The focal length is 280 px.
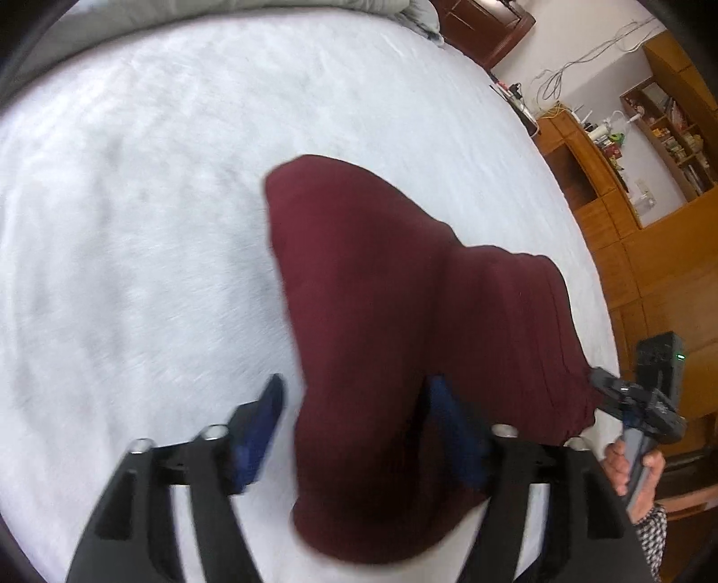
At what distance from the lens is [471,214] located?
0.308 metres

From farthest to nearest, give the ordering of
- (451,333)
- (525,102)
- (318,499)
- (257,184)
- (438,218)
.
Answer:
(525,102) → (438,218) → (257,184) → (451,333) → (318,499)

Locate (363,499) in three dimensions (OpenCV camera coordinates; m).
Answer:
(0.003, 0.080, 0.094)

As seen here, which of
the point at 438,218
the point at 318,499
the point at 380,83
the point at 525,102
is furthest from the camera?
the point at 525,102

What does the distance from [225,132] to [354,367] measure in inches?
8.75

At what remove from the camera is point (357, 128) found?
0.888ft

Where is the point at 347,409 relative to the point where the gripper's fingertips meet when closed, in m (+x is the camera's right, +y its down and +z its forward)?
(-0.003, 0.004, -0.032)

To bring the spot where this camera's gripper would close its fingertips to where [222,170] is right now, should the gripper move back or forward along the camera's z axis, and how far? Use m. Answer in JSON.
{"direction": "forward", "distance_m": 0.043}

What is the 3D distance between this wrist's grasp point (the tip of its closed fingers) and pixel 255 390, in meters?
0.057

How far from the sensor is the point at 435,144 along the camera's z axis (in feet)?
1.107

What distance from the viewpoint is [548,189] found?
572 mm

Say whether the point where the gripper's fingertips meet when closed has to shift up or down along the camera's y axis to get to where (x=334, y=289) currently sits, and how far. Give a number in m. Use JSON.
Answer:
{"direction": "up", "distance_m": 0.041}

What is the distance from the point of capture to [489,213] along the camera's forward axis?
33.4 cm

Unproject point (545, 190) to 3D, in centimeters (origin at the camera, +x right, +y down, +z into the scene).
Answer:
(48.8, -29.5, 54.7)

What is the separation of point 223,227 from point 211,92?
0.604ft

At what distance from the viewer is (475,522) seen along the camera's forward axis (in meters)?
0.170

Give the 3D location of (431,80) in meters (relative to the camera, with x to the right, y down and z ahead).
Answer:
(0.182, -0.539, 0.484)

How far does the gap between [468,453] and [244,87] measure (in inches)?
14.01

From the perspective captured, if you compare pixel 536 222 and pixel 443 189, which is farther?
pixel 536 222

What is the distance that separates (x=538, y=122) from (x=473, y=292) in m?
2.274

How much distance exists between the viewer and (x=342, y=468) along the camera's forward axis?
0.304ft

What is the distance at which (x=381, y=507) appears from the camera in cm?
9.7

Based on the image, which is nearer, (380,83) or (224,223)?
(224,223)

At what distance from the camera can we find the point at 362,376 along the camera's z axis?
104 millimetres

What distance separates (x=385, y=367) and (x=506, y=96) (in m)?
1.904

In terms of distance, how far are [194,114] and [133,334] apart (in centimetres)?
20.2

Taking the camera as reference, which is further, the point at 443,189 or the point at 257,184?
the point at 443,189
